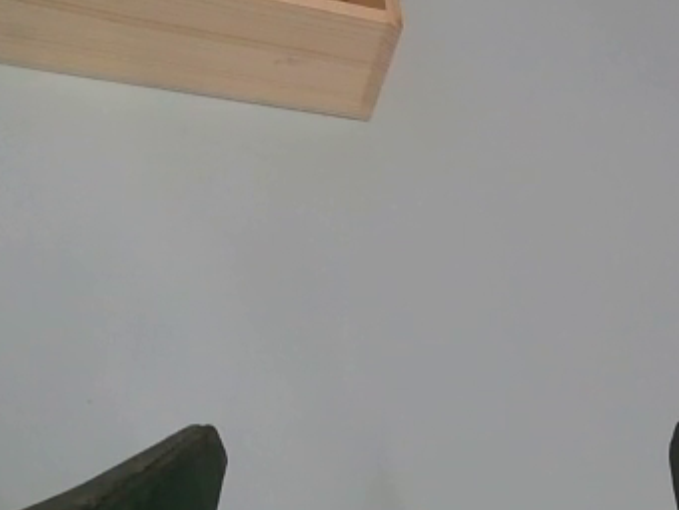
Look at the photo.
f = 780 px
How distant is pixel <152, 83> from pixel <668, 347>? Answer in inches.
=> Close to 9.6 in.
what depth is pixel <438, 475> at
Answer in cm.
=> It's 26.0 cm away.
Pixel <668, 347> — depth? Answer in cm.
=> Estimated at 31.9 cm.
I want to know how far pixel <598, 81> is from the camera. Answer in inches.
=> I'd estimate 16.7 in.
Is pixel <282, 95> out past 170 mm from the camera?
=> yes
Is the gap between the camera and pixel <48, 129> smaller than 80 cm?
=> yes
